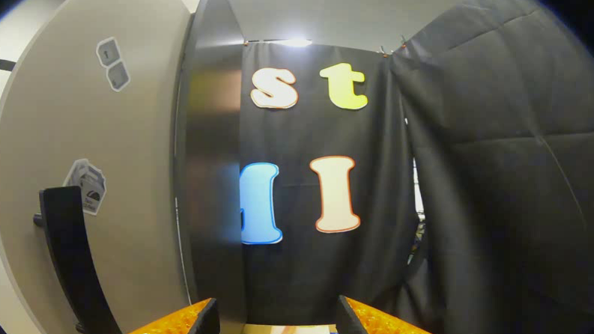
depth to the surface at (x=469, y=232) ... 0.57 m
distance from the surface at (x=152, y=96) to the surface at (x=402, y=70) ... 1.03 m
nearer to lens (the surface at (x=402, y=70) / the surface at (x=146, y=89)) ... the surface at (x=146, y=89)
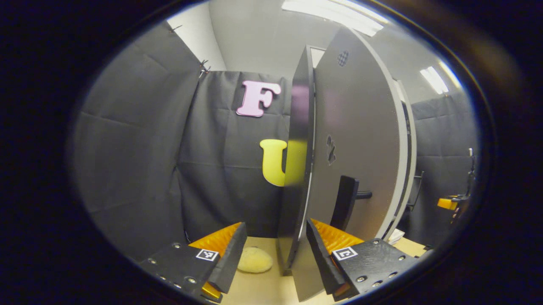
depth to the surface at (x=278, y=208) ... 0.82 m
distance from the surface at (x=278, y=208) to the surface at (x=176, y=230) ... 0.69 m
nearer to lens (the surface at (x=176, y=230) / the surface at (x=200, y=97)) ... the surface at (x=176, y=230)
